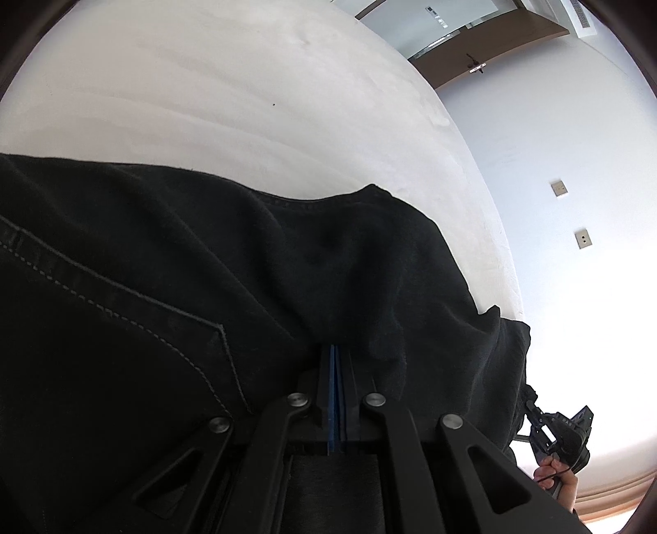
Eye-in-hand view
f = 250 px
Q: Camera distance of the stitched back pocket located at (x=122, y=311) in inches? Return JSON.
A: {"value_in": 2.7}
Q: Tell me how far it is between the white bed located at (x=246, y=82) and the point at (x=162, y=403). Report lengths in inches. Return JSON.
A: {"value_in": 7.8}
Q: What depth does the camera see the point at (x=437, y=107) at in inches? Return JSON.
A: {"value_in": 23.1}
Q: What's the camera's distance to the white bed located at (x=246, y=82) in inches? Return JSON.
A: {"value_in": 5.1}
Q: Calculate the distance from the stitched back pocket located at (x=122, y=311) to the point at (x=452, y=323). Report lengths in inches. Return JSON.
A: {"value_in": 8.0}
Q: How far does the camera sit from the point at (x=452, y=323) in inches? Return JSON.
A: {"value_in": 6.9}
